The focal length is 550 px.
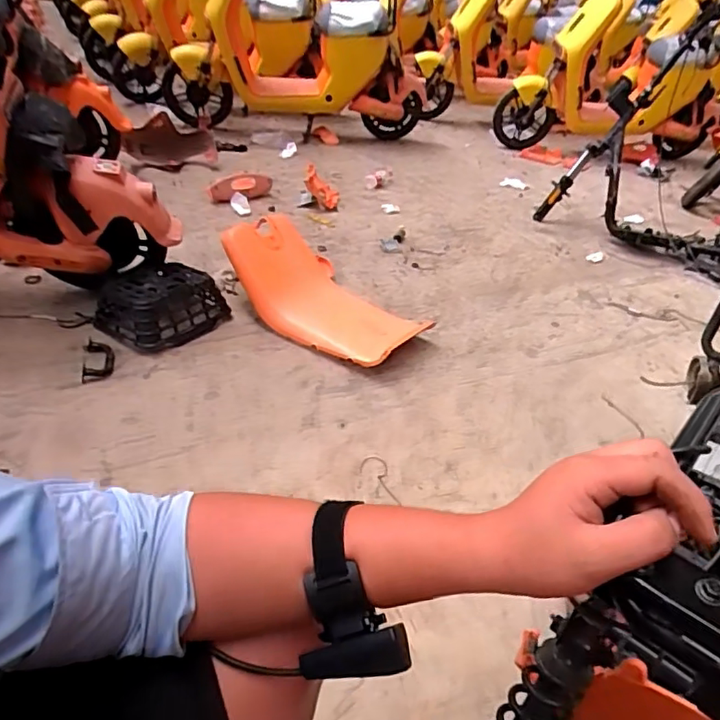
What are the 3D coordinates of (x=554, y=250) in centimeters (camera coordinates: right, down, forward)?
(88.7, -48.6, 253.2)

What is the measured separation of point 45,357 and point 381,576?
1.47m

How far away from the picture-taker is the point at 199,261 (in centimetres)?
214.0

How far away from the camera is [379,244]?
2377 mm

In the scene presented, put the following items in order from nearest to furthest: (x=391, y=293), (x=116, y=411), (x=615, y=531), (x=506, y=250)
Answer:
(x=615, y=531)
(x=116, y=411)
(x=391, y=293)
(x=506, y=250)

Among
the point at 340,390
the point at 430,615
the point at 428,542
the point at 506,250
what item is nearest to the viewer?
the point at 428,542

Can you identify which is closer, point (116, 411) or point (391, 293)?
point (116, 411)

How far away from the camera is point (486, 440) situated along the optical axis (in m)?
1.37

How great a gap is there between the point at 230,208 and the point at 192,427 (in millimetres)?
1408

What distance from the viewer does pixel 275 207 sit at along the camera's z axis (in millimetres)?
2631

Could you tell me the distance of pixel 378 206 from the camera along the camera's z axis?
9.063ft

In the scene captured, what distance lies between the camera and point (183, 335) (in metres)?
1.63

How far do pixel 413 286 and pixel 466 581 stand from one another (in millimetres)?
1810

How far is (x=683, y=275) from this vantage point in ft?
8.00

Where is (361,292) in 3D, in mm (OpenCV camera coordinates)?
(7, -240, 2061)

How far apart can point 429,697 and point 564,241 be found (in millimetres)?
2257

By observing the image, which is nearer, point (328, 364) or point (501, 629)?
point (501, 629)

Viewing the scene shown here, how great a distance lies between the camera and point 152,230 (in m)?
1.64

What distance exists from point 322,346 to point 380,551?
1.30 m

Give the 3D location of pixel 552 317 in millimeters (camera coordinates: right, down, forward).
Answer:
(708, -150, 2029)

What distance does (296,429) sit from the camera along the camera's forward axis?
4.452ft

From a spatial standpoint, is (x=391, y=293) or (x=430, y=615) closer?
(x=430, y=615)

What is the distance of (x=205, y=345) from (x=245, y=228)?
0.41 m
